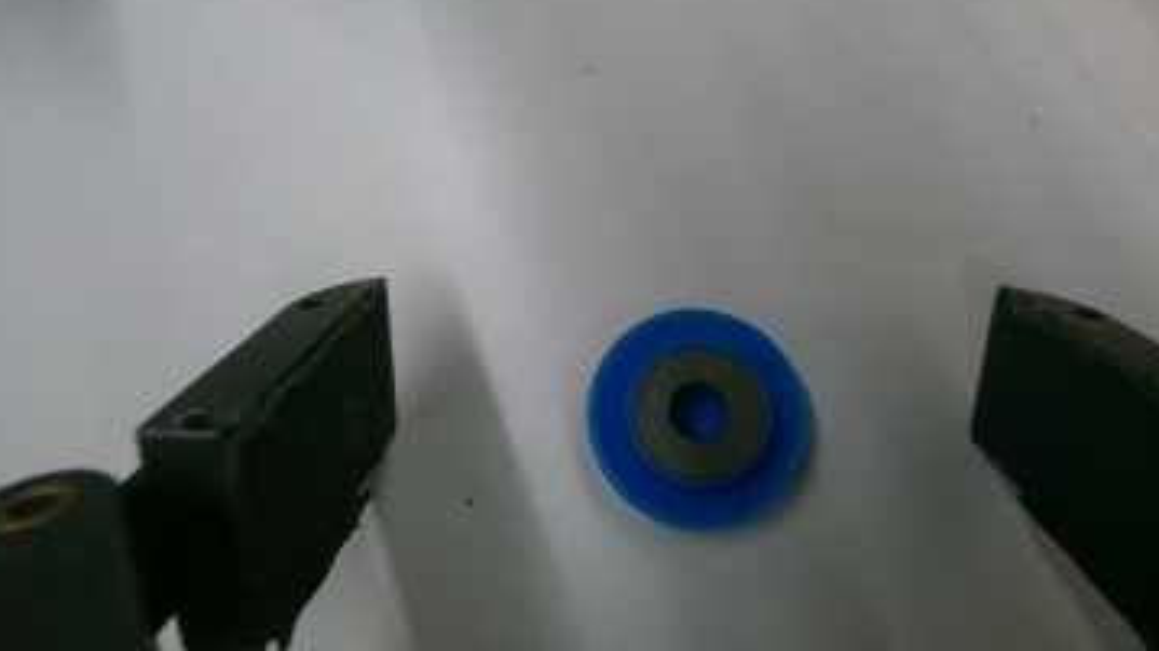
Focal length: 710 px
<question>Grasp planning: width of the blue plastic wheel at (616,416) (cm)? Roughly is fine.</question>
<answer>Close to 3 cm.</answer>
